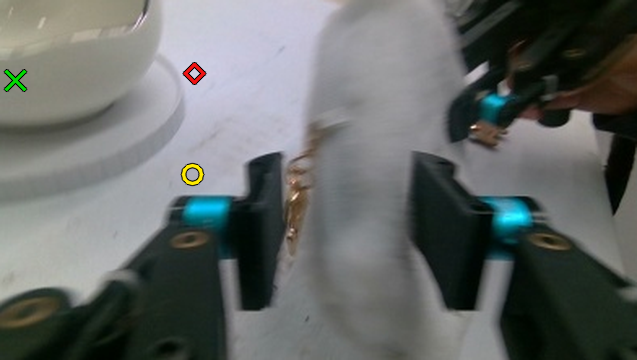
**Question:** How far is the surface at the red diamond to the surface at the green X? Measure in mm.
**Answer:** 149mm

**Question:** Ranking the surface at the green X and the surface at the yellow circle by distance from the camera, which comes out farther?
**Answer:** the surface at the yellow circle

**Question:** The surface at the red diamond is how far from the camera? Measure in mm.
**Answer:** 286mm

